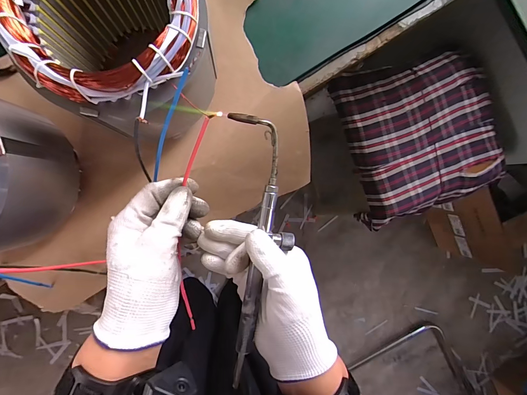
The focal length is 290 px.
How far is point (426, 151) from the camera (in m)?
0.648
